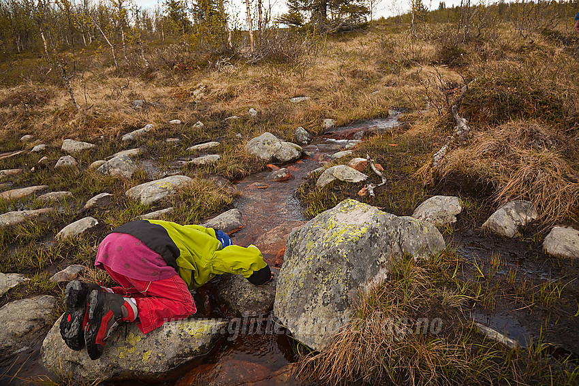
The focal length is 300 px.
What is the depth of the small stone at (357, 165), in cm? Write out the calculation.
Endpoints: (347, 165), (367, 165)
True size ~ 37.9 cm
Apparent size = 367 - 347 = 20 px
Distance from the camera = focal length * true size / apparent size = 300 * 37.9 / 20 = 568.5 cm
